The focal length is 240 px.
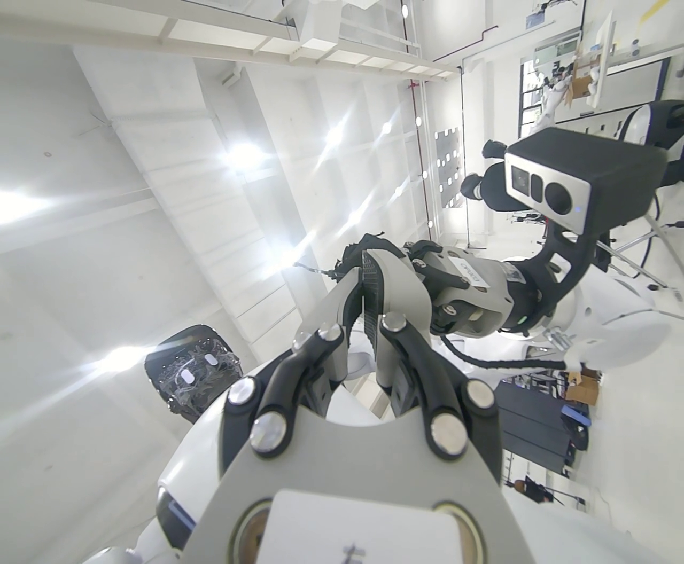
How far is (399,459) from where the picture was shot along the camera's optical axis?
5.3 centimetres

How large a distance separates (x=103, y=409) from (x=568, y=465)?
7613mm

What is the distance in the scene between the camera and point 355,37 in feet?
16.44

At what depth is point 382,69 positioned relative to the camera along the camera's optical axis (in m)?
5.94

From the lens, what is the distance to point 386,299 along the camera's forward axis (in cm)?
10.1

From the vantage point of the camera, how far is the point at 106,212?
368.5 centimetres

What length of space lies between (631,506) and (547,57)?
738.9 cm

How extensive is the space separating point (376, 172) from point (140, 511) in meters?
8.32

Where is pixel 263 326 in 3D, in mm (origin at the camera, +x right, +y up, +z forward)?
(-2358, -1485, 5663)

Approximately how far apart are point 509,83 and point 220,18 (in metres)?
6.07

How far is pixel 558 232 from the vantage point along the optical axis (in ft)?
0.57

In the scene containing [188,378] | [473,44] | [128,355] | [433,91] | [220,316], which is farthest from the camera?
[433,91]

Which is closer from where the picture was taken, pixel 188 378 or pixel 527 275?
pixel 527 275

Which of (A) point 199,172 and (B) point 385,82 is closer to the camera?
(A) point 199,172

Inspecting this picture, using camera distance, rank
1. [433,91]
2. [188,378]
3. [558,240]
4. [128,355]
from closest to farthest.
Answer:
[558,240] < [188,378] < [128,355] < [433,91]

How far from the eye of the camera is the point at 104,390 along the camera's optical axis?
3.70 meters

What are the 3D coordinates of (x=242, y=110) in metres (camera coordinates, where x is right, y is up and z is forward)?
(-2.329, 2.979, 4.608)

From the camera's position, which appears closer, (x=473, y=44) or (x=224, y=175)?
(x=224, y=175)

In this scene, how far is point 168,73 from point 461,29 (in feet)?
21.32

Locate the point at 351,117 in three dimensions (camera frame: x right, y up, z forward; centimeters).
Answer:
(-26.3, 363.0, 588.6)

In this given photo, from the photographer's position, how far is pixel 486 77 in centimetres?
597.1

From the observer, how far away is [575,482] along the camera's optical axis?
3.87m

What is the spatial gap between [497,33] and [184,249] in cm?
823.3
